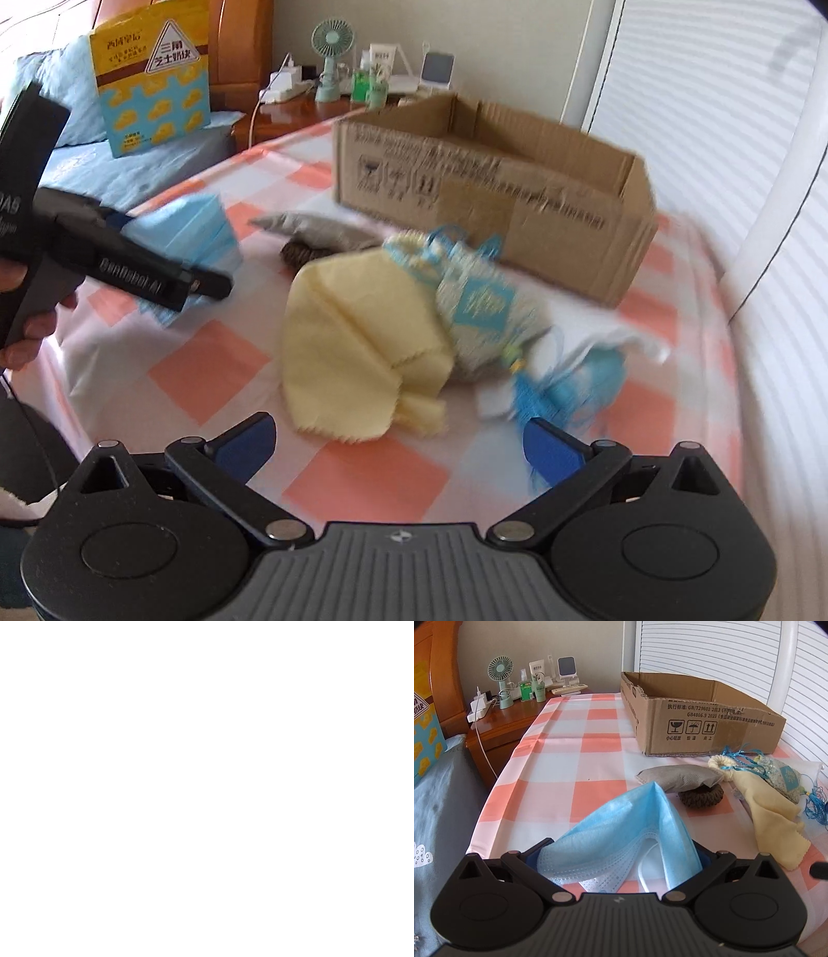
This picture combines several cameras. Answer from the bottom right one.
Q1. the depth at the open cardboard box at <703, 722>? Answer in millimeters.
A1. Depth: 212 millimeters.

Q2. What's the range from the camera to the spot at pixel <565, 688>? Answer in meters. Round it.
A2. 0.62 meters.

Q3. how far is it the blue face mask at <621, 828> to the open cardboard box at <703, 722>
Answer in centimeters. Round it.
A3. Roughly 18 centimeters.

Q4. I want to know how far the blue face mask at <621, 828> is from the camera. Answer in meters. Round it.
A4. Its depth is about 0.11 meters.

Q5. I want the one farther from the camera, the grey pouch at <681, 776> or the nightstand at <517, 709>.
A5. I think the nightstand.

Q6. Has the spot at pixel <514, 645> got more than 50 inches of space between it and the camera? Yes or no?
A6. no

